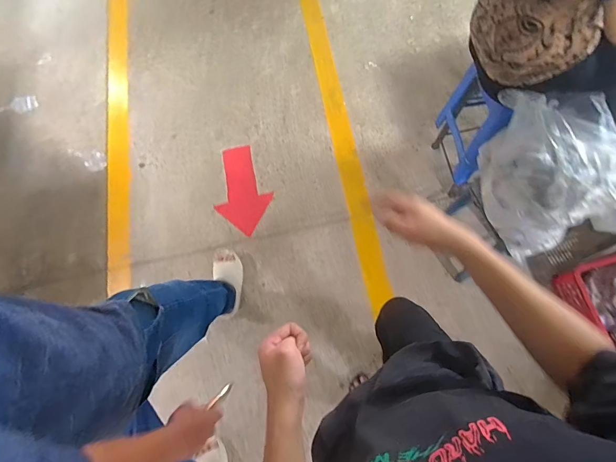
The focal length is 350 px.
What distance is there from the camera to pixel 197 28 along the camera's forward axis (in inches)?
85.73

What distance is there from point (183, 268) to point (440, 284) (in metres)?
1.149

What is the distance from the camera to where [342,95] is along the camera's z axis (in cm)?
188.3

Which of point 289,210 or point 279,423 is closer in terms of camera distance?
point 279,423

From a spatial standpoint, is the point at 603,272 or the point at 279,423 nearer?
the point at 279,423

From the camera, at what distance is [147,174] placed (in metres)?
1.892

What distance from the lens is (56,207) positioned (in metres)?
1.927

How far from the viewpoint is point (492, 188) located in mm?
920

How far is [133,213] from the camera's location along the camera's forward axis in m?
1.841

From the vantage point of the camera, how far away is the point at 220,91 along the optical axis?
199.5 centimetres

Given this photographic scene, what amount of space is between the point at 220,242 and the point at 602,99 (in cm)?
151.5

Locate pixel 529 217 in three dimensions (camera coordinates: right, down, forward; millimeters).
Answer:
(589, -36, 877)

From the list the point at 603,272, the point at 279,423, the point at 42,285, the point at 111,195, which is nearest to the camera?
the point at 279,423

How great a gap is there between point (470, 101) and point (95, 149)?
1.895m

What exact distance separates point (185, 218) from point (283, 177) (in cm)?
50.7

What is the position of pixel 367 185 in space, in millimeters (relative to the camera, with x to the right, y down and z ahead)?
(296, -221, 1707)

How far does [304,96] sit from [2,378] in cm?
180.2

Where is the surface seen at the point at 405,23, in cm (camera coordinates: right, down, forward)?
(57.3, -120.6, 200.1)

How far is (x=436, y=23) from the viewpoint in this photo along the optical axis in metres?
1.980

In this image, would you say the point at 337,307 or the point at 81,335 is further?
the point at 337,307

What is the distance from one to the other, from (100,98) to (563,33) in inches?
89.34

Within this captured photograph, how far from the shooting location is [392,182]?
1.688 metres

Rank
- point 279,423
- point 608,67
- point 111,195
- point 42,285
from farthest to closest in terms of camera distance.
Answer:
point 111,195 > point 42,285 > point 608,67 > point 279,423
